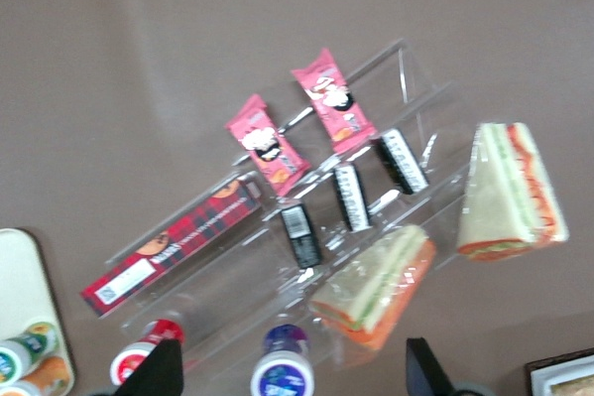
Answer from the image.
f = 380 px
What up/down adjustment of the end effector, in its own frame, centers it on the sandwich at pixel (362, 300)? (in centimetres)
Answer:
Down by 4.7 centimetres.
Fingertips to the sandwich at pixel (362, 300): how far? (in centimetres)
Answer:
18.4 centimetres.
